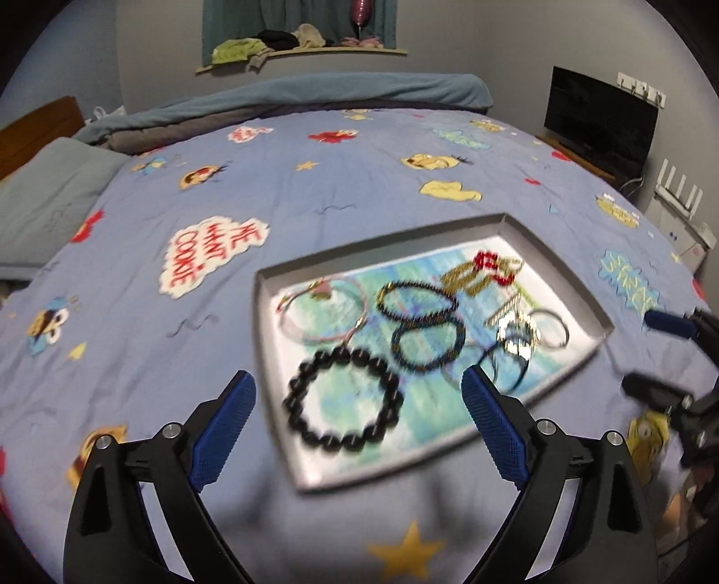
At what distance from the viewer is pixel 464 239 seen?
11.84 inches

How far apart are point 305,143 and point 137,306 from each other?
1.734ft

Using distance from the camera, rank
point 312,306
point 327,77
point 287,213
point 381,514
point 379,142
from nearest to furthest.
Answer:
point 381,514
point 312,306
point 287,213
point 379,142
point 327,77

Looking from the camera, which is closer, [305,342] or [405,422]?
[405,422]

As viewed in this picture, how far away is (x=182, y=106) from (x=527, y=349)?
1.246 meters

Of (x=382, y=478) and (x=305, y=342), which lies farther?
(x=305, y=342)

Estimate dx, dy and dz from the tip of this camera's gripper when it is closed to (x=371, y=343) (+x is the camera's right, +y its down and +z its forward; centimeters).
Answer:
(1.0, 0.3, 9.2)

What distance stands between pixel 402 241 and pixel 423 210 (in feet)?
0.365

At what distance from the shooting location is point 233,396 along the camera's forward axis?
91mm

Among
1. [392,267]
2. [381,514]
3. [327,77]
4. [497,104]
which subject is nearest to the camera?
[381,514]

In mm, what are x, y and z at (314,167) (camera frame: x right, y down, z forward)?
(-84, -241, 473)

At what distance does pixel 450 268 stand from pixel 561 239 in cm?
20.9

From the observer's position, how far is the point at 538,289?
0.831ft

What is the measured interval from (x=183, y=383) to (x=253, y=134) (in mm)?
751

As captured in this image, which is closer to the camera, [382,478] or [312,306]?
[382,478]

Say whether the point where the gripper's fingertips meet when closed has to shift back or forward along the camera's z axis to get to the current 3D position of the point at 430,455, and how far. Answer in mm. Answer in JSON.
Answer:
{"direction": "forward", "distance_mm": 27}

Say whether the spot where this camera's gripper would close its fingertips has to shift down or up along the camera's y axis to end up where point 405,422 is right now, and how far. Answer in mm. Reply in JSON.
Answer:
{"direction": "down", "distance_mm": 53}

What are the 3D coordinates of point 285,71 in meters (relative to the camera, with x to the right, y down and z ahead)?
(-0.547, -1.671, 1.489)

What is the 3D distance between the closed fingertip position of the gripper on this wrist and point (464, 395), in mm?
51

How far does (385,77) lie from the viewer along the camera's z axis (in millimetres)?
867

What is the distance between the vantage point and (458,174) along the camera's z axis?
0.450 m

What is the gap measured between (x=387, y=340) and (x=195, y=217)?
355mm

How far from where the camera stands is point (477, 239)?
12.00 inches

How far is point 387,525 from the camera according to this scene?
129mm

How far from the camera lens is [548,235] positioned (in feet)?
1.059

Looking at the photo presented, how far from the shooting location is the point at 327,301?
0.254 meters

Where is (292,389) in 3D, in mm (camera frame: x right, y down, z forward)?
(-49, 68, 192)
